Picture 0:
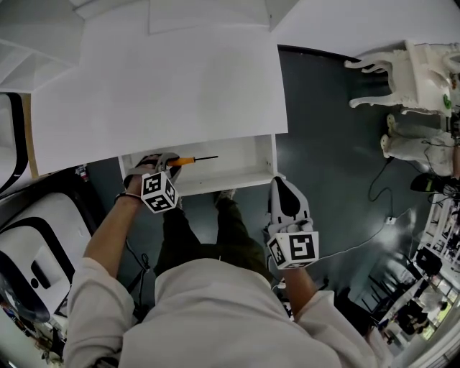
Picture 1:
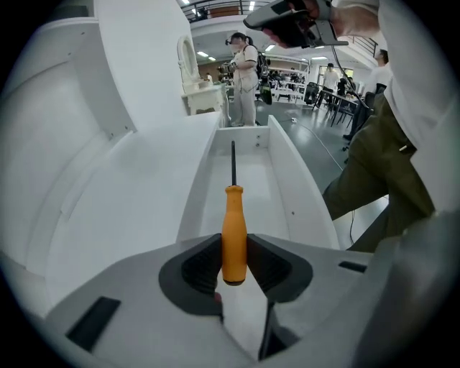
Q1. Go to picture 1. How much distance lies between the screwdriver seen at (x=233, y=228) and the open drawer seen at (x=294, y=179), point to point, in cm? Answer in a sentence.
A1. Measured point to point, the screwdriver seen at (x=233, y=228) and the open drawer seen at (x=294, y=179) are 14.0 centimeters apart.

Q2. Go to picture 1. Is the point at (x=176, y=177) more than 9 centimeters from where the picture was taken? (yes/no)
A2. Yes.

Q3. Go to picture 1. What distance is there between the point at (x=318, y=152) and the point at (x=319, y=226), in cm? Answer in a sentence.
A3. The straight-line distance between the point at (x=318, y=152) and the point at (x=319, y=226) is 197.9 centimeters.

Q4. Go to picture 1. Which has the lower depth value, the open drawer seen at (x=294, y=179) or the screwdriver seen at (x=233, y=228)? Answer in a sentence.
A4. Of the screwdriver seen at (x=233, y=228) and the open drawer seen at (x=294, y=179), the one nearer the lens is the screwdriver.

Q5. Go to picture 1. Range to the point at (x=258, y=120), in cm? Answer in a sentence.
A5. The image puts the point at (x=258, y=120) at a depth of 222.0 centimeters.

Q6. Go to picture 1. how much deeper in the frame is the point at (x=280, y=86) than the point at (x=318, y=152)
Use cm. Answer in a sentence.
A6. Taking the point at (x=318, y=152) as the reference, the point at (x=280, y=86) is farther away by 192.2 centimeters.

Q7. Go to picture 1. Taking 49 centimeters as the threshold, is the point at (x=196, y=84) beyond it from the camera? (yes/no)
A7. Yes.

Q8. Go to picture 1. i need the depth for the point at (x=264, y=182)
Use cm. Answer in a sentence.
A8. Looking through the camera, the point at (x=264, y=182) is about 27.9 centimeters away.

